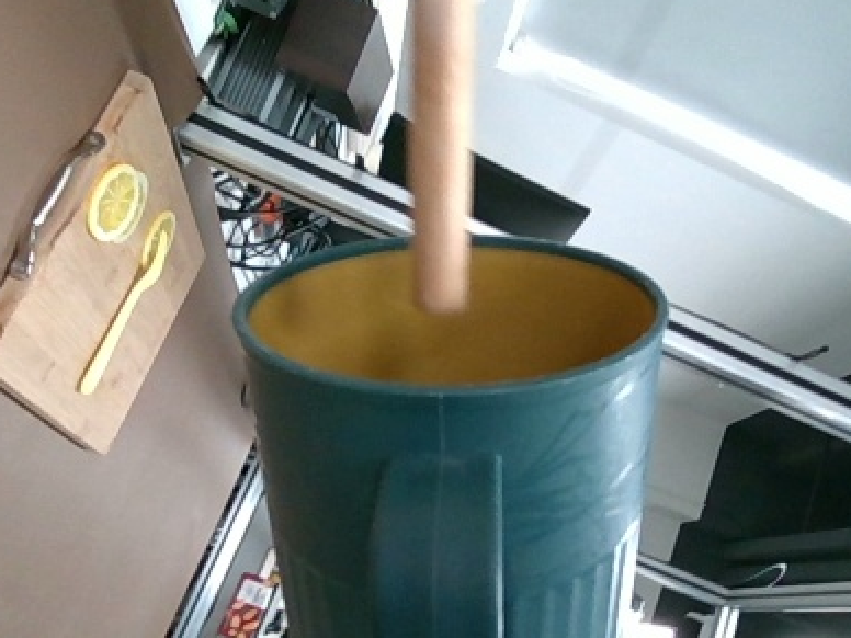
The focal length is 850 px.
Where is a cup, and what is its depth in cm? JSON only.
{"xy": [455, 459], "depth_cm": 12.9}
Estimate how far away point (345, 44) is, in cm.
76.1
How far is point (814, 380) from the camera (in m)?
0.807
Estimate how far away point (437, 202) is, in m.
0.152
